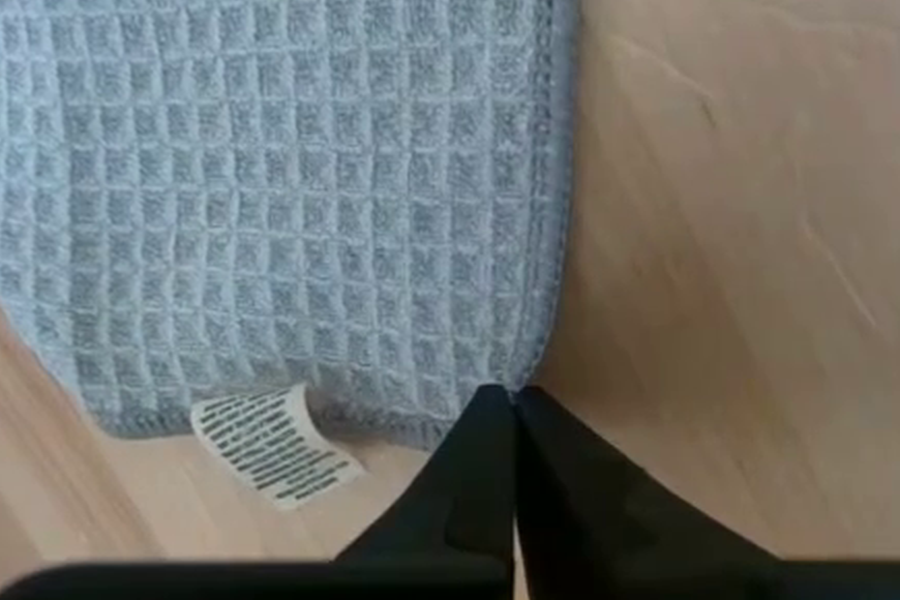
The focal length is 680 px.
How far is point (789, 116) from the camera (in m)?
0.085
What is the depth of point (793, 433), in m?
0.096
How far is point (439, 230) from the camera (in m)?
0.101
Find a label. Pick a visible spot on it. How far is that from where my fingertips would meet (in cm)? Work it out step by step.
Where the fingertips would meet: at (527, 421), depth ≈ 10.9 cm
Label: at (276, 445), depth ≈ 11.3 cm
Ahead = object depth - fingertip depth = 11.3 - 10.9 = 0.4 cm
Right of the fingertips ≈ -4.2 cm
Down from the fingertips ≈ 0.5 cm
Distance = √(ahead² + right² + down²) = √(0.4² + (-4.2)² + 0.5²) = 4.2 cm
